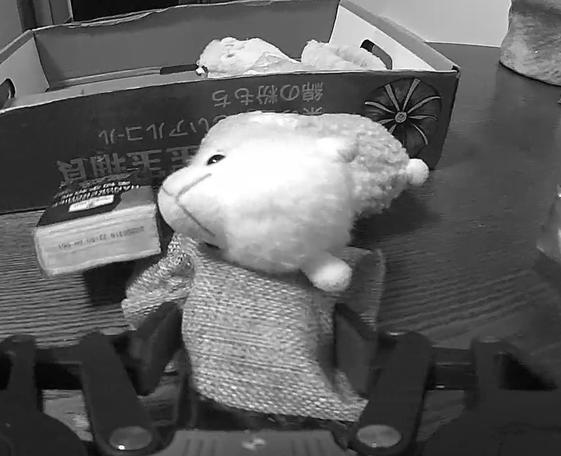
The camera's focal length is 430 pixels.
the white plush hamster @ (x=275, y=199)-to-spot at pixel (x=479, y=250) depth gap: 9 centimeters.
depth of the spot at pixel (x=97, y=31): 36 centimeters.
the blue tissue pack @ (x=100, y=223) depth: 16 centimeters.
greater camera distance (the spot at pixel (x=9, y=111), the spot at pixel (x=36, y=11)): The spot at pixel (x=36, y=11).
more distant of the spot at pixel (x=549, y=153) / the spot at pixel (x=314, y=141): The spot at pixel (x=549, y=153).
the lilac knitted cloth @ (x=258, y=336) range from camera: 13 centimeters.
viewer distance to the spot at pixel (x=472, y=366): 9 centimeters.
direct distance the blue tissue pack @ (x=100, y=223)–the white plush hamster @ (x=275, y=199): 8 centimeters.
